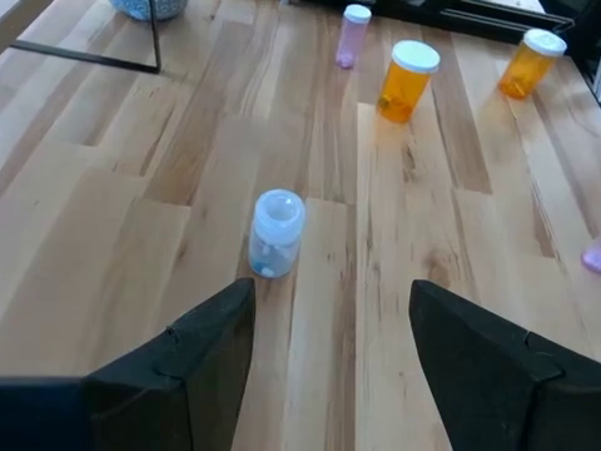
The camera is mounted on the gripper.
[request] Find: distance between gripper tips and the pink bottle seen at (x=351, y=35).
[reply] 41.0 centimetres.
